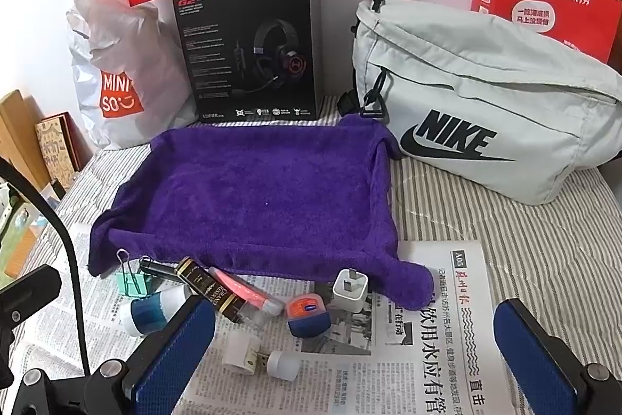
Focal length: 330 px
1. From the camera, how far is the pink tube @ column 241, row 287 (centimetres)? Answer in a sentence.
The camera sees the pink tube @ column 241, row 287 at a depth of 28.5cm.
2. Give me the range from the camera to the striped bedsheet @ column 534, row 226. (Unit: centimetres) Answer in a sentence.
The z-distance from the camera to the striped bedsheet @ column 534, row 226 is 35.3cm.
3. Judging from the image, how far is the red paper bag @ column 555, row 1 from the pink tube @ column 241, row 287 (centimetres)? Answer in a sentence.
The distance of the red paper bag @ column 555, row 1 from the pink tube @ column 241, row 287 is about 53.4cm.
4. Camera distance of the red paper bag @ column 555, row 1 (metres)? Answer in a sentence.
Measured from the camera, the red paper bag @ column 555, row 1 is 0.331m away.
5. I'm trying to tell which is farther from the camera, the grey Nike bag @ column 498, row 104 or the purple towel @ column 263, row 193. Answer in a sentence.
Seen from the camera, of the grey Nike bag @ column 498, row 104 and the purple towel @ column 263, row 193 the further one is the purple towel.
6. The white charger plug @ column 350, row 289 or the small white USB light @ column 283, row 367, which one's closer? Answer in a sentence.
Of the small white USB light @ column 283, row 367 and the white charger plug @ column 350, row 289, nearest the camera position is the small white USB light.
